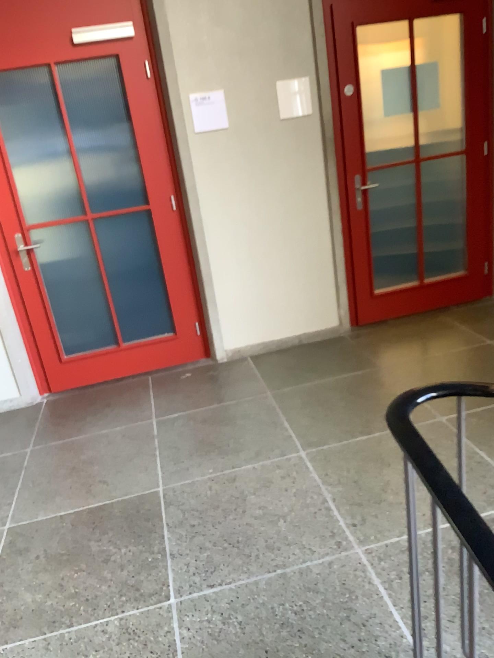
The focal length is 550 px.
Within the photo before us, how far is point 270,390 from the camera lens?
331 centimetres

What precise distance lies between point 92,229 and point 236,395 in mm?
1385

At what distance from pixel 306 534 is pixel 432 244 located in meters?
2.60

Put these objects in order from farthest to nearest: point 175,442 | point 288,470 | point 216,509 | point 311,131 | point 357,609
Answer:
point 311,131 > point 175,442 > point 288,470 > point 216,509 > point 357,609

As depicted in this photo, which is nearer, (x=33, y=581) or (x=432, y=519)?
(x=432, y=519)

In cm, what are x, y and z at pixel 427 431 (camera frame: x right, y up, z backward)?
(84, -49, -259)

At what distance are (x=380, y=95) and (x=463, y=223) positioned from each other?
1.09 meters

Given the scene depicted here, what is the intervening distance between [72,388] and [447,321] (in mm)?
2672

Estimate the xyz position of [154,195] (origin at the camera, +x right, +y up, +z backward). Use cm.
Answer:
(-59, 83, -350)

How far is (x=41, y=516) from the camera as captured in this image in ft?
8.13

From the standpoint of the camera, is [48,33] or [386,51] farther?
[386,51]

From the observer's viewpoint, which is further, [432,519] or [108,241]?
[108,241]

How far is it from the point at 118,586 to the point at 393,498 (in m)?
1.12

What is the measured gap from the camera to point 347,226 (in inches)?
149

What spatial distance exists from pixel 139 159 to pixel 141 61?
548mm

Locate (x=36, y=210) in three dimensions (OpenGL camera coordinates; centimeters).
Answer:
(-129, 71, -338)

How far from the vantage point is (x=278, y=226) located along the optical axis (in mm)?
3668

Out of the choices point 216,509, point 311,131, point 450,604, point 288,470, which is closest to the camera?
point 450,604

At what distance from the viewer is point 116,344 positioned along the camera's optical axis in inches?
148

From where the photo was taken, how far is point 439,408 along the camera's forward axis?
271cm

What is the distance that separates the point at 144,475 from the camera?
2662 millimetres

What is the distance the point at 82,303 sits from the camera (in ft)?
11.8

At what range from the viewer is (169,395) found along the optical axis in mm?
3436
